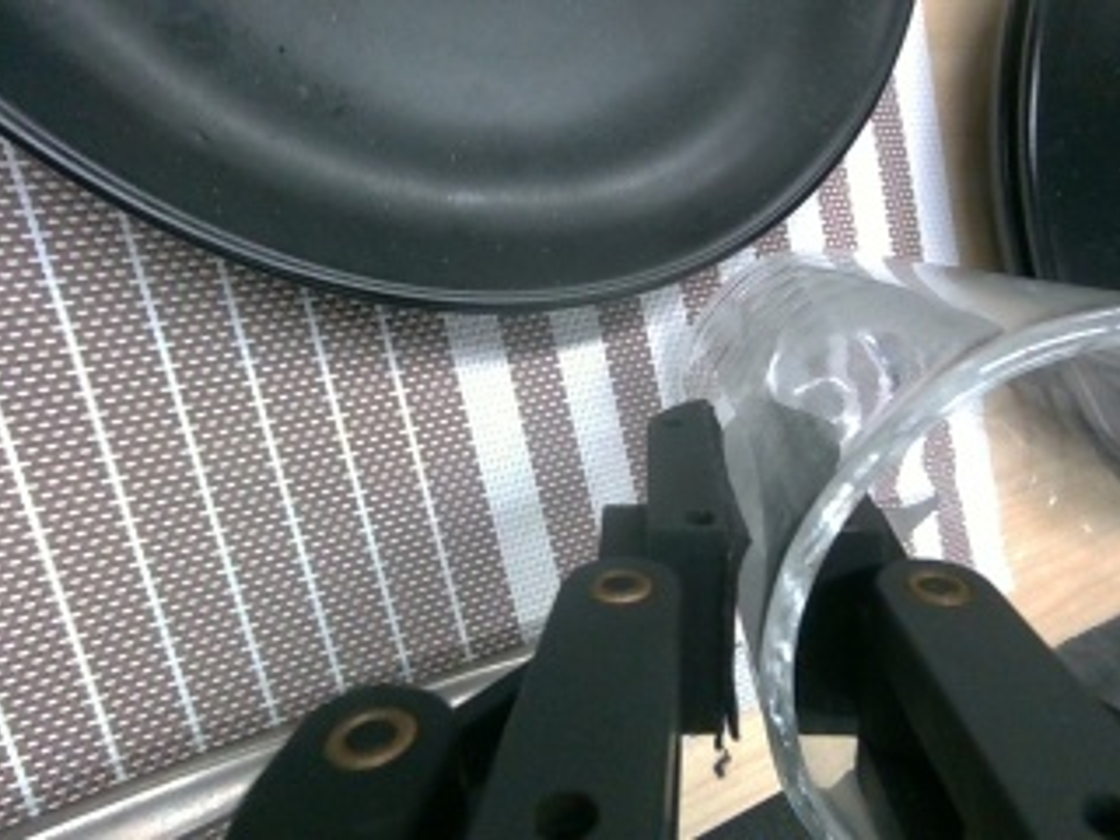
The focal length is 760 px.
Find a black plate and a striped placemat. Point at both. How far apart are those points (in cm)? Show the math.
Black plate: pixel (442, 141), depth ~ 14.6 cm
Striped placemat: pixel (180, 491), depth ~ 13.8 cm
Offset across the image ~ 8.1 cm
Depth offset = 14.6 - 13.8 = 0.8 cm
Distance = sqrt(offset across the image**2 + depth offset**2) = sqrt(8.1**2 + 0.8**2) = 8.1 cm
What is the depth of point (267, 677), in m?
0.146
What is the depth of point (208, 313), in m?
0.139
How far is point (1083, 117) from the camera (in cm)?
22.2
